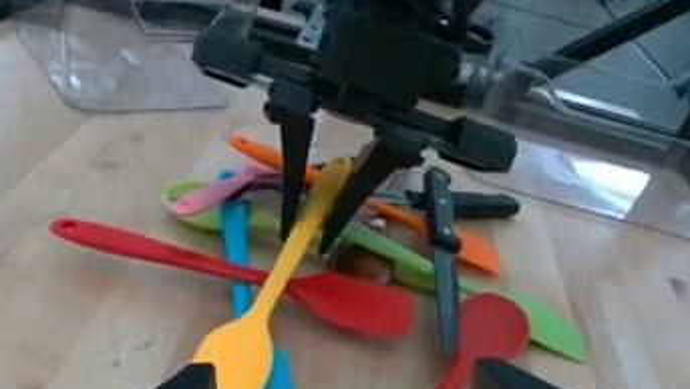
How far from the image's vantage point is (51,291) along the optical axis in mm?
332

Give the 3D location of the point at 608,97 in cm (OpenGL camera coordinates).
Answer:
(28.7, 10.3, -76.3)

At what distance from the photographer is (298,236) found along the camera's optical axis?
36.1 cm

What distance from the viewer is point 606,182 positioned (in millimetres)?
649

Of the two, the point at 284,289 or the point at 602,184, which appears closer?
the point at 284,289

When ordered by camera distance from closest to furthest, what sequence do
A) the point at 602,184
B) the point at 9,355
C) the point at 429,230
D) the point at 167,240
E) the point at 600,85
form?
the point at 9,355 < the point at 167,240 < the point at 429,230 < the point at 602,184 < the point at 600,85

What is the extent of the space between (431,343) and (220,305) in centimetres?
12.5

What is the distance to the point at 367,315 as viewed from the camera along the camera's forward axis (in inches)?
14.13

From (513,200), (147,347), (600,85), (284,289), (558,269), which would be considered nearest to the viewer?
(147,347)

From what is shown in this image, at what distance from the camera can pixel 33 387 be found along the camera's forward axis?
0.902 ft

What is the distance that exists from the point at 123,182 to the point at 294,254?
159 mm

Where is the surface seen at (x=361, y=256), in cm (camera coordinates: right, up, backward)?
(0.9, -3.9, -39.9)

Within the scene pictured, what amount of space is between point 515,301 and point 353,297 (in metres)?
0.128

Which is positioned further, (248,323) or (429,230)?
(429,230)

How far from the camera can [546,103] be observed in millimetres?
608

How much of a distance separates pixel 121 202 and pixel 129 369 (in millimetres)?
150

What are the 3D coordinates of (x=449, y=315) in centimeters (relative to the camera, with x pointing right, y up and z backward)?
(5.8, -6.8, -36.8)

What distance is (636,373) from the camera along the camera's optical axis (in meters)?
0.408

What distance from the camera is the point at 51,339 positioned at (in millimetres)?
302

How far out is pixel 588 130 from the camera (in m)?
0.642

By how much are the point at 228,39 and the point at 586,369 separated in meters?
0.283

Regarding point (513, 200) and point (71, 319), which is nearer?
point (71, 319)

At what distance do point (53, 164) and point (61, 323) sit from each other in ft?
0.528
